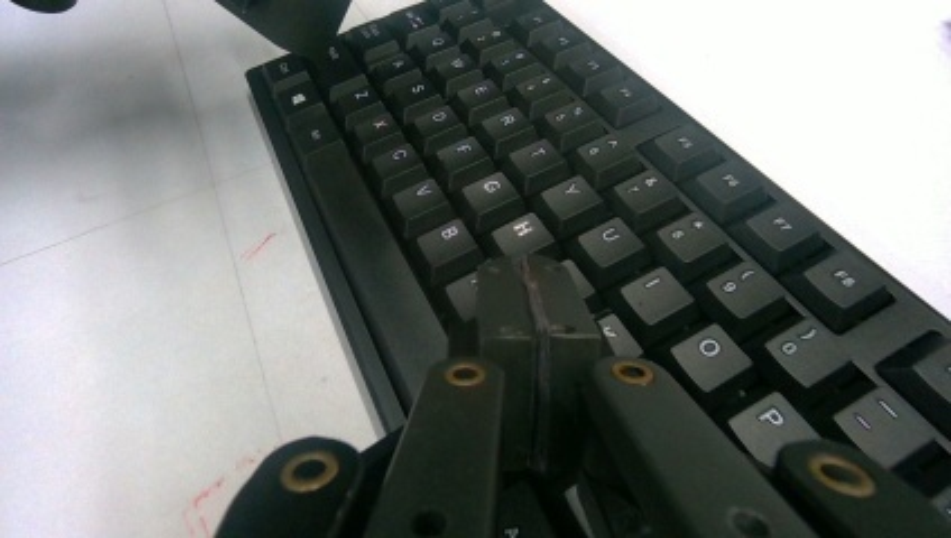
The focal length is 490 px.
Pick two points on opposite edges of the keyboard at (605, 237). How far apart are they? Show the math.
Real size ≈ 17.5 cm
Edges: (288, 187), (902, 285)
Size in the image = √((902 - 288)² + (285 - 187)²) = 622 px
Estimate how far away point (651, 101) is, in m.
0.161
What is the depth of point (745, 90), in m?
0.191
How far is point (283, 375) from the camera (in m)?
0.140
